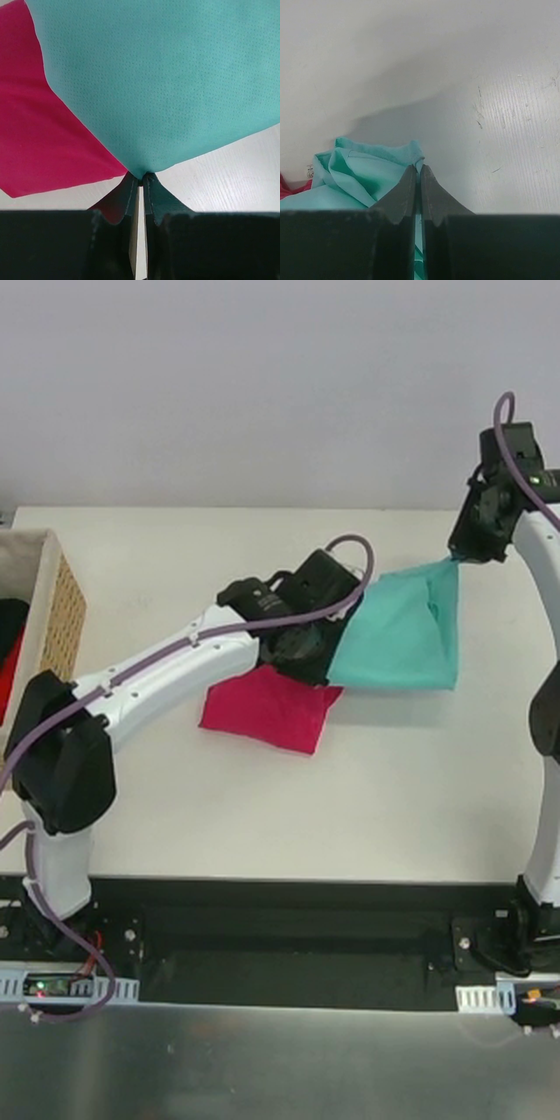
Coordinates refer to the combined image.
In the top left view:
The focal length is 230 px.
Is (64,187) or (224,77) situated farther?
(64,187)

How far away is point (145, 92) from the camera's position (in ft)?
0.42

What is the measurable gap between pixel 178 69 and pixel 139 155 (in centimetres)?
5.4

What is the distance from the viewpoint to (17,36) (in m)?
0.19

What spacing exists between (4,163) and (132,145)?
0.548 feet

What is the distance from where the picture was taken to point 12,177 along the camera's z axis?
0.788 ft

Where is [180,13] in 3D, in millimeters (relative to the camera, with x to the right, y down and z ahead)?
(22, -68, 124)

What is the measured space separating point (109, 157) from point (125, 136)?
0.339ft

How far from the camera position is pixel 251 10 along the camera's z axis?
129 mm

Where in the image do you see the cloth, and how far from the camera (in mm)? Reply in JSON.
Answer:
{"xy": [188, 82], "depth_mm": 130}

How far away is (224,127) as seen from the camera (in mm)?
137

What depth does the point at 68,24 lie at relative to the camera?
0.12 m

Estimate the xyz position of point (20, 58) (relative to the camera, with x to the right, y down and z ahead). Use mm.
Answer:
(-103, -70, 197)

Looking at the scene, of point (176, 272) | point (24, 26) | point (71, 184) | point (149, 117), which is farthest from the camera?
point (71, 184)

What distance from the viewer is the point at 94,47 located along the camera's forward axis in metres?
0.12

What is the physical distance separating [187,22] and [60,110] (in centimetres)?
14.2

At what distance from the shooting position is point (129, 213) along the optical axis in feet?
0.24

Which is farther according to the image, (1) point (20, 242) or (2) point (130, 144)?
(2) point (130, 144)
